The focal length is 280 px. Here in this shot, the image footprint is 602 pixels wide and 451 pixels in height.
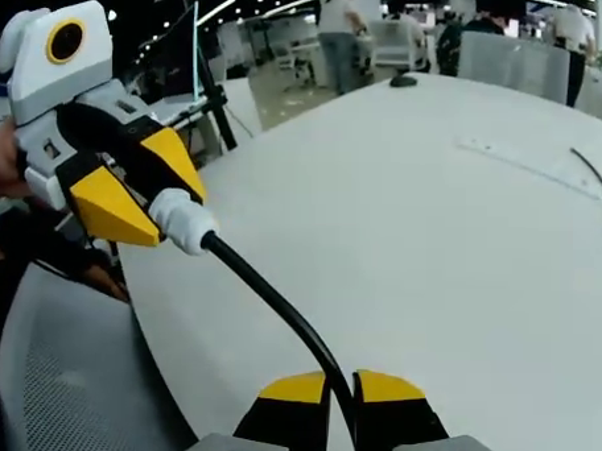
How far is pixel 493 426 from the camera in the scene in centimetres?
13.2

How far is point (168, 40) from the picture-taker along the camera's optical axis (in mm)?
611

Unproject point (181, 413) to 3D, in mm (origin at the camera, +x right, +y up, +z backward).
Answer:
(-129, -189, -220)

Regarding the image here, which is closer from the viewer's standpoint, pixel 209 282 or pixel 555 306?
pixel 555 306

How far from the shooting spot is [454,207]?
328 millimetres

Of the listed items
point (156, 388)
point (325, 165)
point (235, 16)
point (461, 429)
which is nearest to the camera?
point (461, 429)

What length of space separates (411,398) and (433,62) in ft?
11.320

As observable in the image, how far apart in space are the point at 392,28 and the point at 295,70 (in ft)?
7.529

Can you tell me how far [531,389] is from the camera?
138mm

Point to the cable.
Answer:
(269,294)

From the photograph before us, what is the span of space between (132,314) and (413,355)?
1.174ft

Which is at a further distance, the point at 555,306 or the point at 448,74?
the point at 448,74

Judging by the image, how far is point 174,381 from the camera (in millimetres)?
234

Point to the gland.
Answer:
(181, 224)

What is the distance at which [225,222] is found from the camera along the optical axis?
1.407ft

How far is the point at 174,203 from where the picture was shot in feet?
0.369

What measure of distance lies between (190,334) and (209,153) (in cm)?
235.7

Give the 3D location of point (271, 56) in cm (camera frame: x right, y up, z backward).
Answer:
(-67.2, 335.9, -479.7)

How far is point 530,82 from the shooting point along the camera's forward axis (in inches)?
25.53
